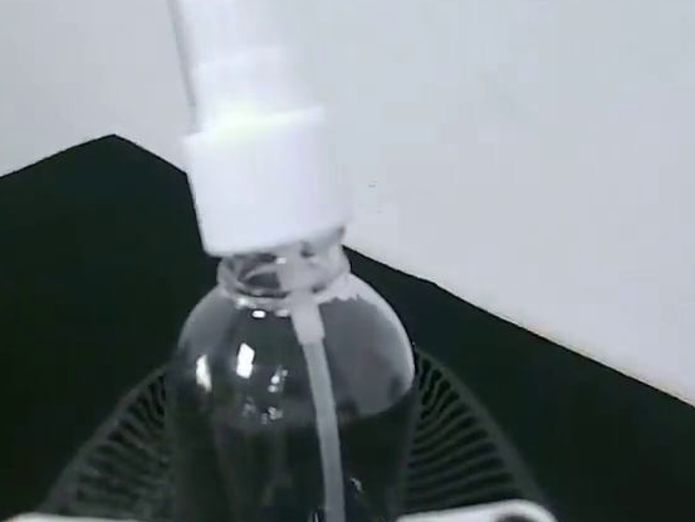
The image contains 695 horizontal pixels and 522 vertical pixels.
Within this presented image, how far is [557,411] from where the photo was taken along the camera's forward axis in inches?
10.39

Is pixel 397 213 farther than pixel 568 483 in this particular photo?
Yes

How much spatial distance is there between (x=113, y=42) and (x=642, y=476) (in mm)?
419

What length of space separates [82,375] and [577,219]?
253 millimetres

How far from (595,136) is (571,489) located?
160 mm

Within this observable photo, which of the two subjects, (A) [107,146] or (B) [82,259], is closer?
(B) [82,259]

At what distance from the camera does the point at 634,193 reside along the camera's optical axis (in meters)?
0.28

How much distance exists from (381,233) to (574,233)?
0.11m

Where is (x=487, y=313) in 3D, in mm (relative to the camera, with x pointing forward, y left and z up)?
(311, -76, -29)

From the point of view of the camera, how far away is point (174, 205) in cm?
36.7

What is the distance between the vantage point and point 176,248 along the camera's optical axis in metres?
0.33

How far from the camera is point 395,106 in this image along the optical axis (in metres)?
0.32

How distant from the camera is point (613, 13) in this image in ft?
0.81

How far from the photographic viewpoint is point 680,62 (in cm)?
24.5

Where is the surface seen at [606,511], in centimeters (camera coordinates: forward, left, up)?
(22.8, -10.2, -9.8)

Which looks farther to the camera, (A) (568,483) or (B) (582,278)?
(B) (582,278)

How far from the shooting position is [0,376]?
0.25 meters
